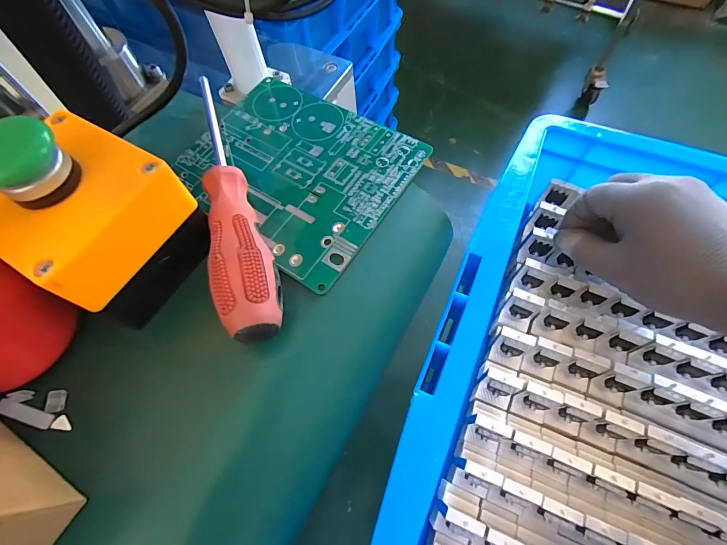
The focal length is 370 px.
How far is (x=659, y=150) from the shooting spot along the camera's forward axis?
30.7 cm

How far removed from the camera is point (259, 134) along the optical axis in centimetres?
25.7

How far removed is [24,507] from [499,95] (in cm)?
183.4

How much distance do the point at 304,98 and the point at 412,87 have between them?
1371 mm

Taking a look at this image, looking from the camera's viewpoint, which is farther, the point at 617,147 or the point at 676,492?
the point at 617,147

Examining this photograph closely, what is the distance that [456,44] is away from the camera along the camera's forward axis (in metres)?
1.558

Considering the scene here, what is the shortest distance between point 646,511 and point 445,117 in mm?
1516

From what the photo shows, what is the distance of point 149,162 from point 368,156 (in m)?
0.126

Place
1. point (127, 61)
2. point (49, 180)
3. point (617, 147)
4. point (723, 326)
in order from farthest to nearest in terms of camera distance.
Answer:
point (127, 61) → point (617, 147) → point (723, 326) → point (49, 180)

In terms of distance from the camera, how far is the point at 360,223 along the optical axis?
0.219m

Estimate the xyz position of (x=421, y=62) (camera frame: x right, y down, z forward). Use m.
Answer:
(0.252, -0.910, 1.615)

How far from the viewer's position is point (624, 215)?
0.809 feet

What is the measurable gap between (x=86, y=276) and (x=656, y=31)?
7.727 ft

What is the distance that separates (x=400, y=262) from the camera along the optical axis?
0.239m

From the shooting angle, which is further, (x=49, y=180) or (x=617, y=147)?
(x=617, y=147)

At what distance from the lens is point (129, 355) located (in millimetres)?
200

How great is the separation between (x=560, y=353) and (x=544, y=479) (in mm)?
92

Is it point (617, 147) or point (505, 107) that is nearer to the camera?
point (617, 147)

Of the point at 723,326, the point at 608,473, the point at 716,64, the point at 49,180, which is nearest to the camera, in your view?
the point at 49,180

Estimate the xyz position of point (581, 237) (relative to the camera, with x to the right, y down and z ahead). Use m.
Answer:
(0.163, -0.026, 0.279)

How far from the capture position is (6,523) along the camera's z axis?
0.130 meters

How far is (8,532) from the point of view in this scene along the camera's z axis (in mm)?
132

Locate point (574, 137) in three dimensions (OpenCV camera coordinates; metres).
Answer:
(0.183, -0.117, 0.325)
